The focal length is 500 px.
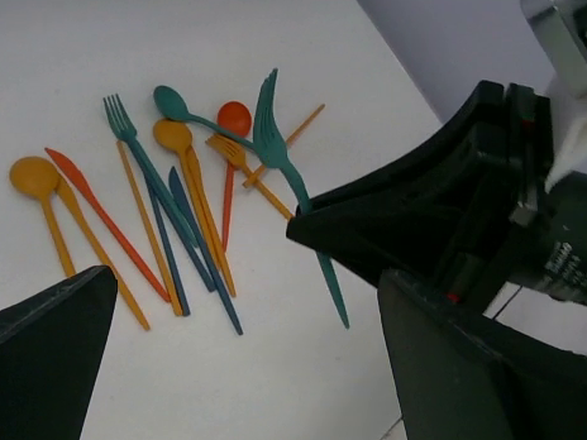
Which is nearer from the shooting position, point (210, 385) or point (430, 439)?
point (430, 439)

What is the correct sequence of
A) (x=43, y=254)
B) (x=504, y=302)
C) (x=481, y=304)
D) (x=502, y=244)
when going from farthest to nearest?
(x=504, y=302) → (x=43, y=254) → (x=481, y=304) → (x=502, y=244)

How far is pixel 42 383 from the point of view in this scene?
100mm

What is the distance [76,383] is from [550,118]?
0.19 meters

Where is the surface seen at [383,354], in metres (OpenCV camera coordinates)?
(0.100, 0.150, 0.557)

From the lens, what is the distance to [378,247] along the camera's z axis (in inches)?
9.54

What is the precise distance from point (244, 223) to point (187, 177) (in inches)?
3.05

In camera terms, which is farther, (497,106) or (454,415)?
(497,106)

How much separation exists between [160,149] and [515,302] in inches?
20.02

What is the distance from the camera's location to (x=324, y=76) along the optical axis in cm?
66.7

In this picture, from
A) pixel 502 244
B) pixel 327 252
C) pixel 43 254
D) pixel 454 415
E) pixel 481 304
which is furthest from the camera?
pixel 43 254

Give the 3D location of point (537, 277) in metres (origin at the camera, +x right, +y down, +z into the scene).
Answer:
(0.101, 0.024, 0.211)

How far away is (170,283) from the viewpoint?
18.36 inches

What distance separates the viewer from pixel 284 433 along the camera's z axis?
472 millimetres

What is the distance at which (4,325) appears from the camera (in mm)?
92

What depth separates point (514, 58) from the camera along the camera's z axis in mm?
685

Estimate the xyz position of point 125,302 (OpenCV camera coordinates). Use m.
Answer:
(-0.154, 0.076, 0.444)

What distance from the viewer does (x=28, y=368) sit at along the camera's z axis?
94 mm

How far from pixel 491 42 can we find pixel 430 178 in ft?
1.89

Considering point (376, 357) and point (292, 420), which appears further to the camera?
point (376, 357)

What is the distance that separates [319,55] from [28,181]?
414 mm

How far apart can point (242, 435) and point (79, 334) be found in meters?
0.37

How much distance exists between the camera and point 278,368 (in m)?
0.49
